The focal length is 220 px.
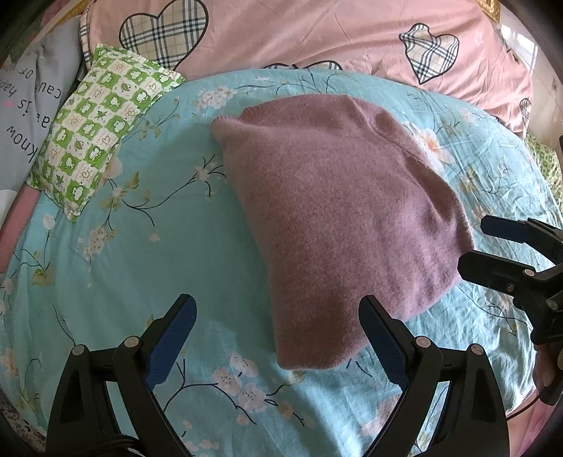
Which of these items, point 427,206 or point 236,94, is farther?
point 236,94

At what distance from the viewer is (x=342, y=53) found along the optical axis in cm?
31.8

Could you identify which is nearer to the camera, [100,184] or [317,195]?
[317,195]

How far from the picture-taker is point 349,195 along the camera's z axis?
6.15 inches

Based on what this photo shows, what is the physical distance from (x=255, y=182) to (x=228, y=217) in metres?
0.08

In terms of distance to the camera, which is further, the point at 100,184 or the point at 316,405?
the point at 100,184

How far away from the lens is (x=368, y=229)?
0.15m

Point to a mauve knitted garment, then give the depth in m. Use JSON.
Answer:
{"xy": [338, 218], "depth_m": 0.148}

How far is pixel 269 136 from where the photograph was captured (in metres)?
0.19

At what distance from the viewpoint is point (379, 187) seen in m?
0.16

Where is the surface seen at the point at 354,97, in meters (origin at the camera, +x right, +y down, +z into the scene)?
(0.105, -0.186, 0.238)

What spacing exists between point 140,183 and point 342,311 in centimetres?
30.5

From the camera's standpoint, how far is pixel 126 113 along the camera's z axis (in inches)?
11.26

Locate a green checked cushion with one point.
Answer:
(99,130)

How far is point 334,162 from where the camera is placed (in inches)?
6.89

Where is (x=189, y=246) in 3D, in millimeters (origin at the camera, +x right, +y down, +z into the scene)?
(-93, 13, 219)

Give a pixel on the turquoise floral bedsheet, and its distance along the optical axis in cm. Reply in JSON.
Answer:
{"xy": [141, 253], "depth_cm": 21.5}

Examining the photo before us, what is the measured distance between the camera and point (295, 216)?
14.8 centimetres

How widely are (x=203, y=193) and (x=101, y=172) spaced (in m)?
0.23

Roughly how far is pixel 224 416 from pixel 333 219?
189 mm
